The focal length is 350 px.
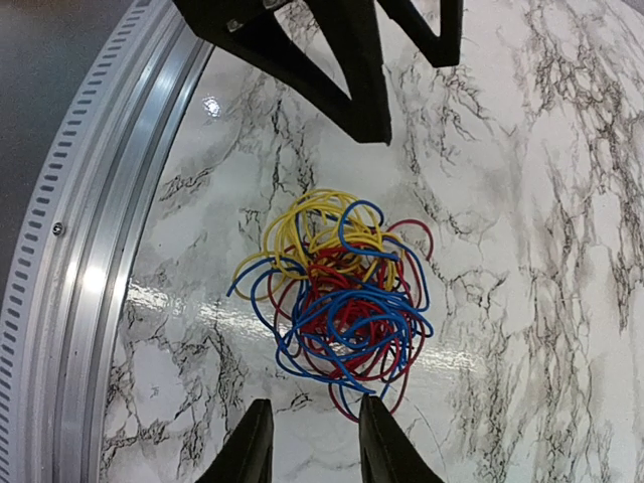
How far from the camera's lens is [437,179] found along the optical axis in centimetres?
23.1

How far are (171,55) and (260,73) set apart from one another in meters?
0.091

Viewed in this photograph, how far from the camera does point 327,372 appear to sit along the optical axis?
0.640 ft

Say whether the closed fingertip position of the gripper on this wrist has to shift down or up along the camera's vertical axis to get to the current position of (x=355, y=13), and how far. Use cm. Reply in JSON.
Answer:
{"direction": "up", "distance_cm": 11.0}

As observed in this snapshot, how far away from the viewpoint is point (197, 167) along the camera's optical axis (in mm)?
231

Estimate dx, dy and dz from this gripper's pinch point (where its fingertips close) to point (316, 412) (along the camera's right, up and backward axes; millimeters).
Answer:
(0, -53, -99)

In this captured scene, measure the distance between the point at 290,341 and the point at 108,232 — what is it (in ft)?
0.499

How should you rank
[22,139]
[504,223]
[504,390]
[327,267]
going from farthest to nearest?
1. [22,139]
2. [504,223]
3. [504,390]
4. [327,267]

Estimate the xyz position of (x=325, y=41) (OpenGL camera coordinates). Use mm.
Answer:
(10, 167, -262)

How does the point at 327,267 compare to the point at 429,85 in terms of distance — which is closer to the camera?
the point at 327,267

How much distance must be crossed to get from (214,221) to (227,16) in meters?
0.147

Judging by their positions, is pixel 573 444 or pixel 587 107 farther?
pixel 587 107

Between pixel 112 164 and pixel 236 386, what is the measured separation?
0.188 meters

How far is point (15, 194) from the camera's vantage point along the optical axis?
230 millimetres

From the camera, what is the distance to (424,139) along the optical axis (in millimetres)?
238

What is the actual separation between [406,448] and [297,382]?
0.463 ft

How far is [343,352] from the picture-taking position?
189 mm

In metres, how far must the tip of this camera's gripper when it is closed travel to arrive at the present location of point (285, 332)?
0.110

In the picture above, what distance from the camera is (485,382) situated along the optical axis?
196mm

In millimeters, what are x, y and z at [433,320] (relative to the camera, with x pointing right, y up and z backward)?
(75, -51, -207)

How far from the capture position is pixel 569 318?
0.675 ft

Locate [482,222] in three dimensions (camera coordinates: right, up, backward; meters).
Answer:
(0.118, 0.011, -0.223)

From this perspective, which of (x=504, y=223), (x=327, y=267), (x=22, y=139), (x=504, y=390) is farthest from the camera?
(x=22, y=139)

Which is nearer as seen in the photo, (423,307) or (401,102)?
(423,307)

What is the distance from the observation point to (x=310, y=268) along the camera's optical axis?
17.7 centimetres

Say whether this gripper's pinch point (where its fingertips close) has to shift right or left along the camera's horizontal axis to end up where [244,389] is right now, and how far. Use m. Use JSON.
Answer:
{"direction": "left", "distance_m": 0.044}

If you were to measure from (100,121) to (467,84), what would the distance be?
0.313m
